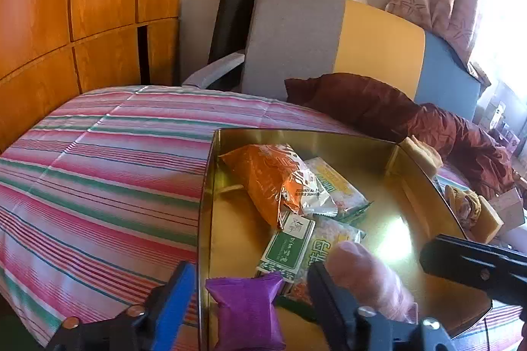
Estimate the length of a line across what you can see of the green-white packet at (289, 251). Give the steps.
Real size ≈ 3.2 cm
Edges: (269, 241), (303, 258)
Size in the image = √((303 - 269)² + (258 - 241)²) = 38 px
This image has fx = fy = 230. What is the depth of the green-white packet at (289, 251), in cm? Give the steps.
Distance = focal length · real size / size in the image = 230 · 3.2 / 38 = 19.4 cm
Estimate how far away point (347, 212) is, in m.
0.239
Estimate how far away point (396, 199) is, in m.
0.291
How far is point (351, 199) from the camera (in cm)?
24.8
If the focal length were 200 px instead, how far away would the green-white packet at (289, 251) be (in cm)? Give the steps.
Distance = focal length · real size / size in the image = 200 · 3.2 / 38 = 16.8 cm
